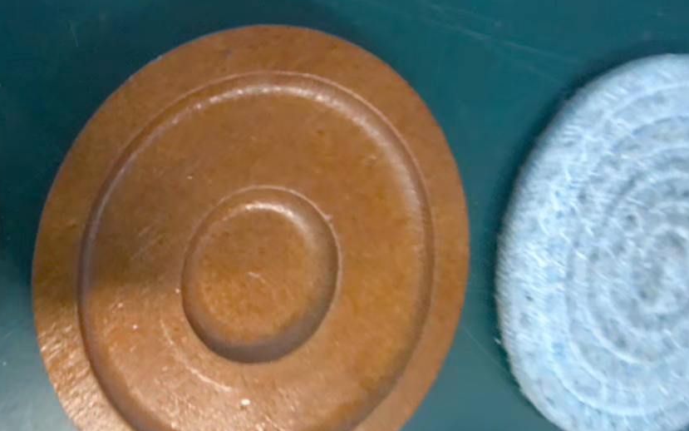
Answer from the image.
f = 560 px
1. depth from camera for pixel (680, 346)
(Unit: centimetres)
Somewhere near 21.6 centimetres.
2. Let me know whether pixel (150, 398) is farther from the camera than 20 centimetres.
no
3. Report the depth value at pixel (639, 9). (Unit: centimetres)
It's about 19.2 centimetres away.
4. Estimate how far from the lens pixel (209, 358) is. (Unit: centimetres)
Roughly 13.3 centimetres.
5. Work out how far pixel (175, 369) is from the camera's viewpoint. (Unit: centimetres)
Around 12.9 centimetres.
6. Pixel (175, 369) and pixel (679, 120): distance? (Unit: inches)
They're about 6.2 inches apart.
